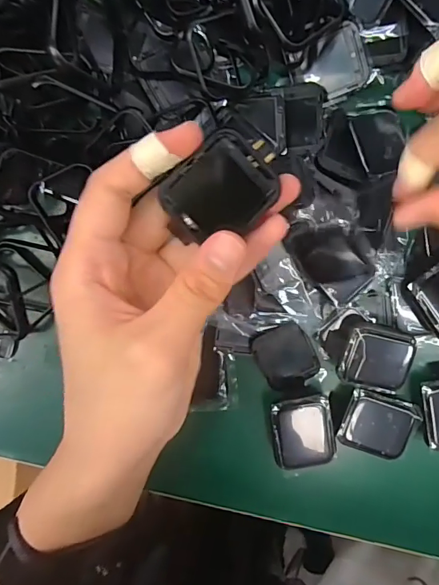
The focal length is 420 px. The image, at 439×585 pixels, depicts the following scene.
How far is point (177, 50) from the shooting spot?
0.220m

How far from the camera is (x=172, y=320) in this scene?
15.6 centimetres

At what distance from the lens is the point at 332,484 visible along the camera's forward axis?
298 mm

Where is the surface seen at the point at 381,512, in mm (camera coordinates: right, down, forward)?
(118, 158, 293)

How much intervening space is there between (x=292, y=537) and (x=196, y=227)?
243mm

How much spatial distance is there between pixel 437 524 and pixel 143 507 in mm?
203

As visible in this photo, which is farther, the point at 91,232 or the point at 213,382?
the point at 213,382

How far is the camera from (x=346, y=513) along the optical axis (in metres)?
0.295

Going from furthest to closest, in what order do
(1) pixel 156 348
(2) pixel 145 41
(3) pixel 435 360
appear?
(3) pixel 435 360 > (2) pixel 145 41 > (1) pixel 156 348

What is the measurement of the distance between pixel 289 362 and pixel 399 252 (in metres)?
0.092

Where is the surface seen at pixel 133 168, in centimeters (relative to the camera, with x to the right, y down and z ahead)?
(-3.1, -4.8, 16.7)

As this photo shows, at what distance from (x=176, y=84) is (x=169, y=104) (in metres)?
0.012

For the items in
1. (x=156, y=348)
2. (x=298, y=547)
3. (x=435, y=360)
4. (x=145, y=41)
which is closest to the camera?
(x=156, y=348)

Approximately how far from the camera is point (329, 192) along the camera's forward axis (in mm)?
226

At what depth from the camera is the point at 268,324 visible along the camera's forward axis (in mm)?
236

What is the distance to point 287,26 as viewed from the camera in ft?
0.730

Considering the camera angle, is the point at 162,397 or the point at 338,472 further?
the point at 338,472

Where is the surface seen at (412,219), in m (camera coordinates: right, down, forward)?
(0.085, -0.032, 0.174)

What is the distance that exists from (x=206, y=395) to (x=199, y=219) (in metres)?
0.124

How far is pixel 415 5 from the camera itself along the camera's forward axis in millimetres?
209

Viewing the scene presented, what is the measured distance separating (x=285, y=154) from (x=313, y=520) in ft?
0.810

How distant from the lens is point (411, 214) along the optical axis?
0.174 metres

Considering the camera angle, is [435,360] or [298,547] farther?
[298,547]
